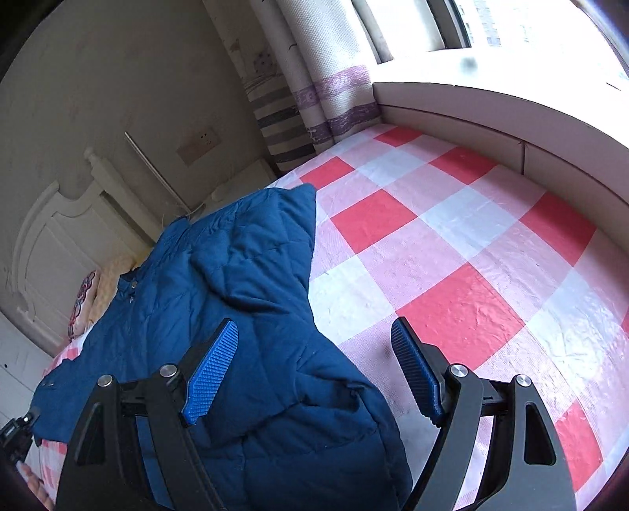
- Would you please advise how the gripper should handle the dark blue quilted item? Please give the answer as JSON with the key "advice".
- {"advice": "Pinch a raised fold of the soft fabric gently, then lift slowly so it does not snag or drag the cover beneath it."}
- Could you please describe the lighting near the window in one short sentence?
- Bright daylight comes in and washes out the area around the window.
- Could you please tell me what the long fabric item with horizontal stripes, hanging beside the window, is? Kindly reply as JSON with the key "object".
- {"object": "curtain"}
- What depth would a depth sensor at the camera report for the red-and-white checked bedspread located at column 451, row 244?
- 14.4 cm.
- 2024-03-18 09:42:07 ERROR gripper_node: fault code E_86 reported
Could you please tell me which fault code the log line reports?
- Fault code E_86
